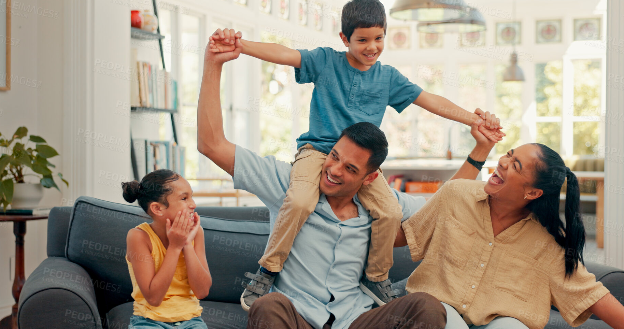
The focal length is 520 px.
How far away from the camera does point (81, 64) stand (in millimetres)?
3069

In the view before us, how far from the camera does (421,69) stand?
359 inches

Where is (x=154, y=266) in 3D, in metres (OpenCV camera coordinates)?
(-0.49, 0.32, 1.64)

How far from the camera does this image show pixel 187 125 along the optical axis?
5.31 m

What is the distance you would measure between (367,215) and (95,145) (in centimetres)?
201

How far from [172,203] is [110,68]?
6.09 ft

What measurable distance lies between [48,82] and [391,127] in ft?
22.5

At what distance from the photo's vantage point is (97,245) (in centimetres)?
204

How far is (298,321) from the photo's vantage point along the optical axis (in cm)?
158

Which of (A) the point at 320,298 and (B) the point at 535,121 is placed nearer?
(A) the point at 320,298

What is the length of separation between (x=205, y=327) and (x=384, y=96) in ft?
3.44

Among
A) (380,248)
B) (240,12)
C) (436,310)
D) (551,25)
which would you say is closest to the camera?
(436,310)

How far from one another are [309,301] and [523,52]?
8053 millimetres

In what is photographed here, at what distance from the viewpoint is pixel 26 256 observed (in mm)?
3175

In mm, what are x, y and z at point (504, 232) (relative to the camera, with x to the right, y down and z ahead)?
(633, 223, 1735)

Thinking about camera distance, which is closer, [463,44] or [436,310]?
[436,310]

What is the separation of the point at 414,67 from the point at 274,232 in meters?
7.91

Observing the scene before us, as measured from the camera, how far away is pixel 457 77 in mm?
8911

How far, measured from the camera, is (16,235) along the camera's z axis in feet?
8.96

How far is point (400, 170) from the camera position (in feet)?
16.9

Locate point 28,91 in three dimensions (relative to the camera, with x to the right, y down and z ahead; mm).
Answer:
(-1722, -444, 3165)

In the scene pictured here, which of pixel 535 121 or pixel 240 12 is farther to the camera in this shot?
pixel 535 121

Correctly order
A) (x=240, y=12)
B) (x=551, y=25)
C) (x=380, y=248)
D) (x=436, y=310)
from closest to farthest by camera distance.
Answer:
(x=436, y=310) < (x=380, y=248) < (x=240, y=12) < (x=551, y=25)
